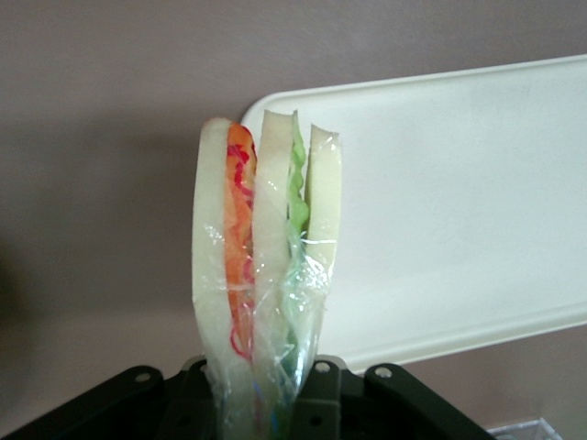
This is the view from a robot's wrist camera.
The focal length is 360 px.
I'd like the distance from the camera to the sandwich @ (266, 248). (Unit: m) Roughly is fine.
Roughly 0.11 m from the viewpoint.
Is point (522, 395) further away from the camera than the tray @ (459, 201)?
yes
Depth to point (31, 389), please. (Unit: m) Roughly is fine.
It's about 0.31 m away.
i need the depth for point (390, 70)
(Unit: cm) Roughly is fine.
Its depth is about 26 cm.
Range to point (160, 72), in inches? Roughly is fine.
9 in, roughly.
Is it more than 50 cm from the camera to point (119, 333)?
no
